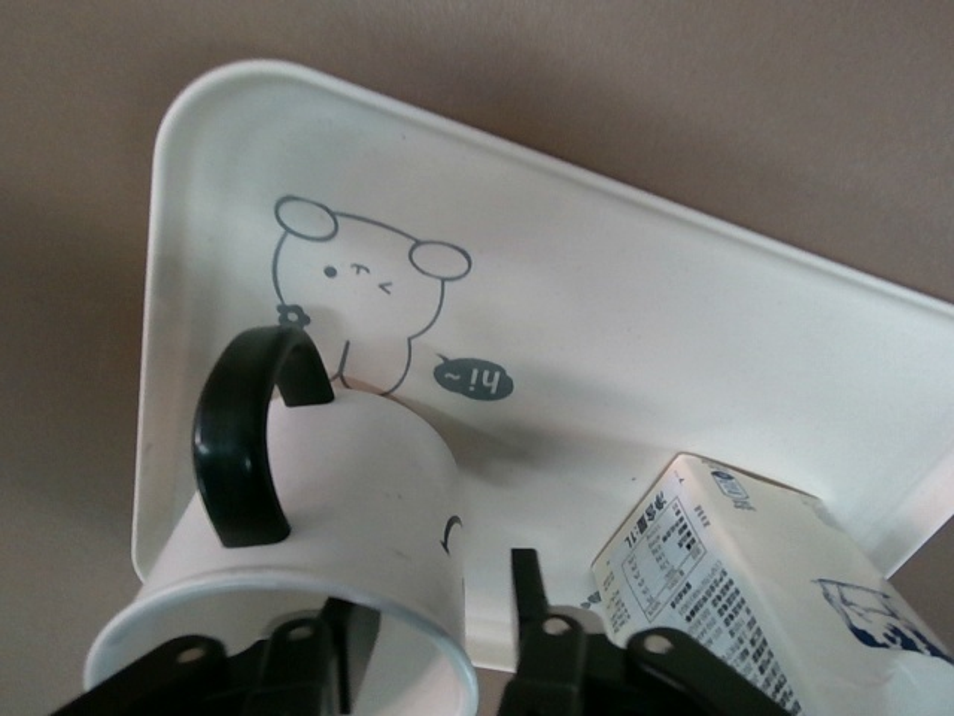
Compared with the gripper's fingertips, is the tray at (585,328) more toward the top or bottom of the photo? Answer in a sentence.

The tray at (585,328) is nearer the top of the photo than the gripper's fingertips.

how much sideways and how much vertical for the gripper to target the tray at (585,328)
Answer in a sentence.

That's 4.5 cm right and 7.1 cm up.

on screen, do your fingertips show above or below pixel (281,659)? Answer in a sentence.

The fingertips appear above pixel (281,659) in the shot.

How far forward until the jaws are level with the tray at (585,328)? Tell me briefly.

Still 3.5 cm.

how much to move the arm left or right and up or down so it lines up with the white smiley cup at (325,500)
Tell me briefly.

Just 2.6 cm left and 3.3 cm up.

